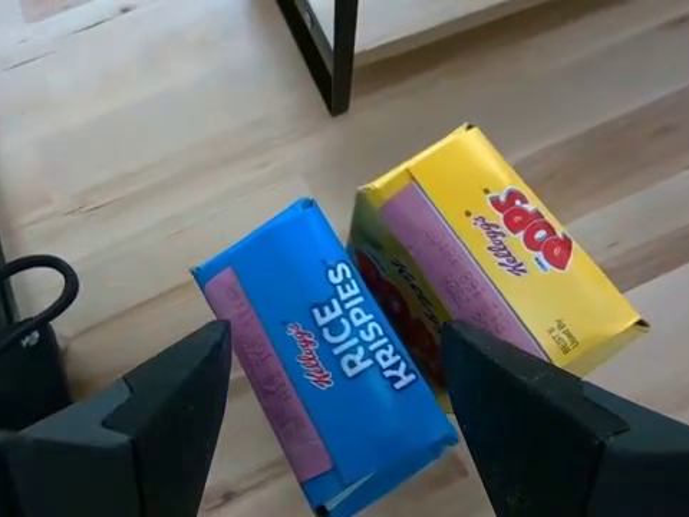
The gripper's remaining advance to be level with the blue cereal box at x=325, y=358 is one centimetre.
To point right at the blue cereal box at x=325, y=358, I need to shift zero centimetres left and one centimetre down.
